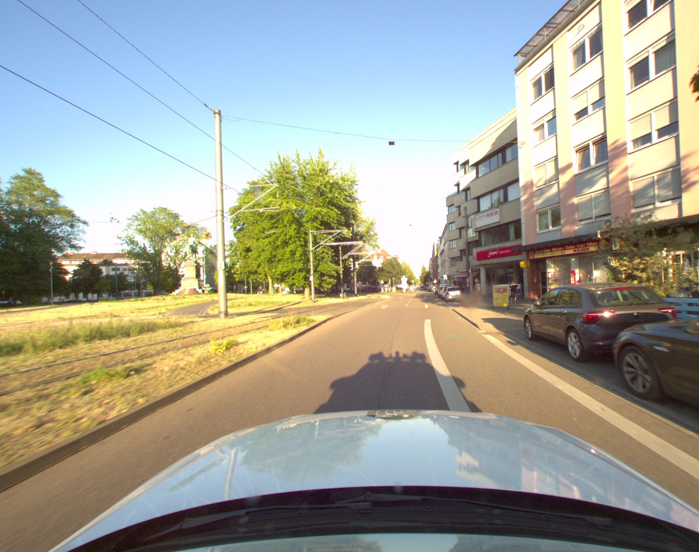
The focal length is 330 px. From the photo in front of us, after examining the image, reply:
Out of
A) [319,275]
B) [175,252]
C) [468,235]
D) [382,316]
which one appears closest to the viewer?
[382,316]

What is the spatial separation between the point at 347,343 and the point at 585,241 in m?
16.4

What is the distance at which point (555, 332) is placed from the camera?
666cm

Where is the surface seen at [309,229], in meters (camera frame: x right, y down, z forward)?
(-3.81, -4.67, 34.74)

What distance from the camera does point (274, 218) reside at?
36263mm

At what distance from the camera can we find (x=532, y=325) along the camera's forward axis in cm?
808

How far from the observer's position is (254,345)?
8.95 meters

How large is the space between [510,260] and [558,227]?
1258cm

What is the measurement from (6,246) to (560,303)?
7352 centimetres

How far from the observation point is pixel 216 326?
607 inches

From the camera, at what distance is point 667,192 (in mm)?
13572

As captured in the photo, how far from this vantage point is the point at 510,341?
8440 millimetres

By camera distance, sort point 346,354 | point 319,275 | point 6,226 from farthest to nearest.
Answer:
point 6,226
point 319,275
point 346,354

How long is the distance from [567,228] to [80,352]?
22665 mm

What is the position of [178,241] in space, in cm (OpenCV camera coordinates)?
(-3887, -775, 8317)

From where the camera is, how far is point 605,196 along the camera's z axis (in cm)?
1655

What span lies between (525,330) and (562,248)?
13.7m

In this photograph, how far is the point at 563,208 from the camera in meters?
19.1

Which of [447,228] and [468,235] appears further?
[447,228]

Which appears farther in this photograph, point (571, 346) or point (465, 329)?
point (465, 329)

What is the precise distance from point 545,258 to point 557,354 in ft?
55.8

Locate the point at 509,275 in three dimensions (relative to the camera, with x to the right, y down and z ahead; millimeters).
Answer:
(20568, -16, 40408)

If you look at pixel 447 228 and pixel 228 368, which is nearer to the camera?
pixel 228 368
